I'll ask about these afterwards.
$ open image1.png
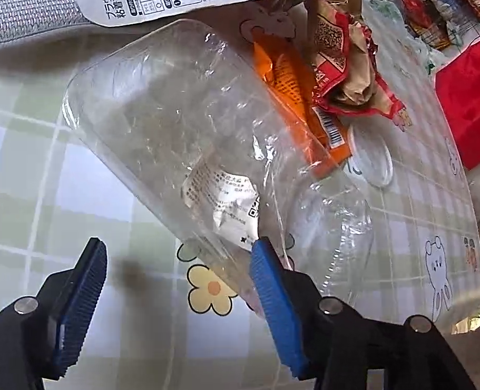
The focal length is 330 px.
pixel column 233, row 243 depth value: 6 inches
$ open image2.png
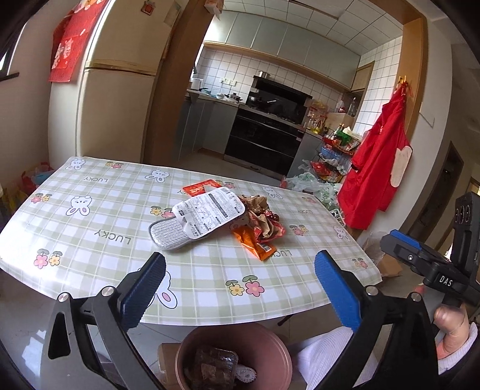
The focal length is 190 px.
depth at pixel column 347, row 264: 20 inches
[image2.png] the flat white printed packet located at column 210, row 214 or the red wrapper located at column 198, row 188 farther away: The red wrapper
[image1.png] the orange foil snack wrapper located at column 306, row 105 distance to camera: 9 inches
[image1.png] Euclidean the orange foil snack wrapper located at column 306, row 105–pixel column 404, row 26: 57 inches
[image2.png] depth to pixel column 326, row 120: 90 inches
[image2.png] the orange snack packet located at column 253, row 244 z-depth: 18 inches
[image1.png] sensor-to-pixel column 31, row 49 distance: 5 inches
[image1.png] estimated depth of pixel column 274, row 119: 8 inches
